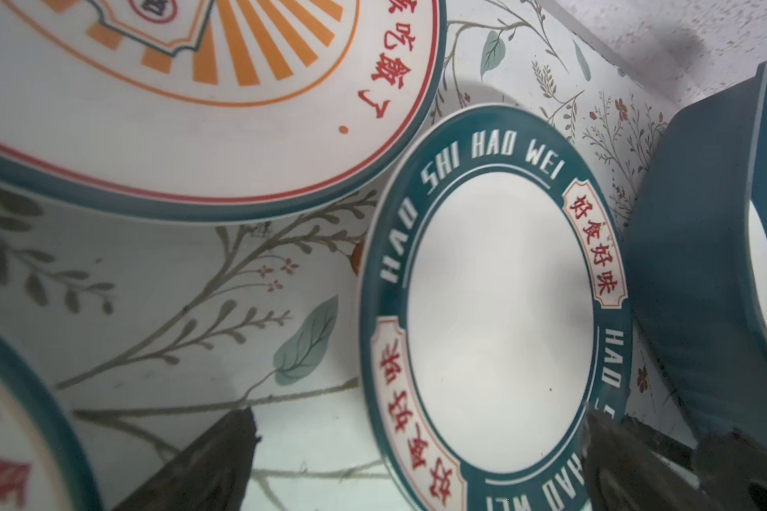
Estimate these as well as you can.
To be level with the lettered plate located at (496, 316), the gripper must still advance 0.067 m.
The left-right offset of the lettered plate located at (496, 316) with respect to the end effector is 0.040 m right.
